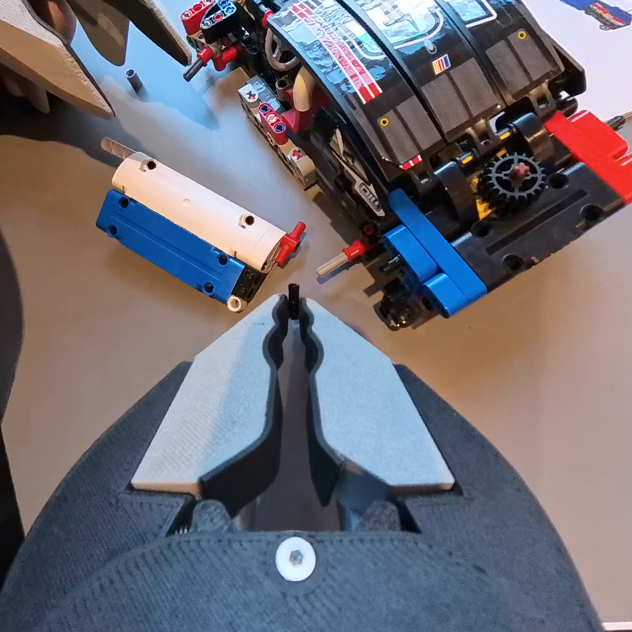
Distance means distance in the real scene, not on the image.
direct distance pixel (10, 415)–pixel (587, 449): 281 millimeters
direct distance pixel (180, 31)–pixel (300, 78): 170 millimeters
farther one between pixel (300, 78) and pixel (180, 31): Pixel (180, 31)
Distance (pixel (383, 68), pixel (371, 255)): 75 millimeters
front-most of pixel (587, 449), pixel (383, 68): Pixel (383, 68)
